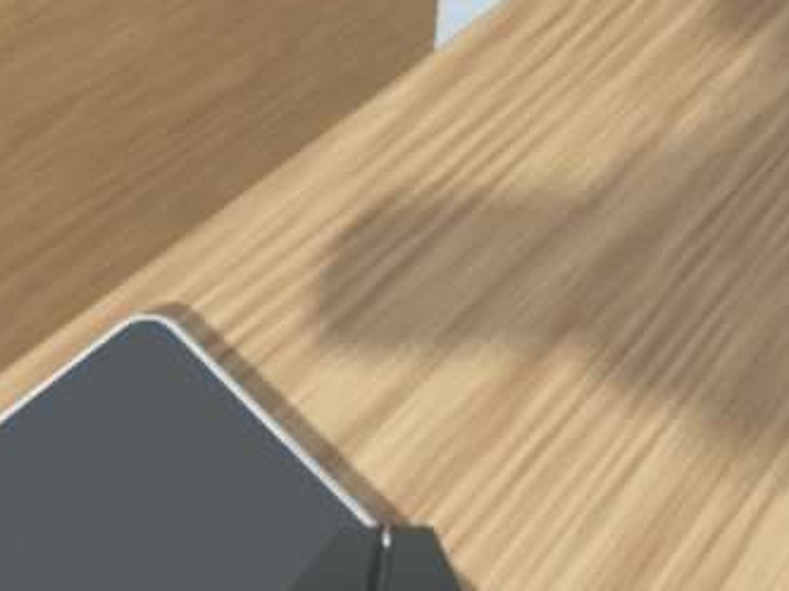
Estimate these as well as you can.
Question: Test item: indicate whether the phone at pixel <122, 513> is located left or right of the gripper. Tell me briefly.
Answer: Looks like left.

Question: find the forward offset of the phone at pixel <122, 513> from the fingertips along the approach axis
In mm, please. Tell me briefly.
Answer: The phone at pixel <122, 513> is 64 millimeters ahead.

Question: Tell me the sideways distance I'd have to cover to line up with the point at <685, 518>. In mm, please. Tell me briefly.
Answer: 70 millimeters to the right, roughly.

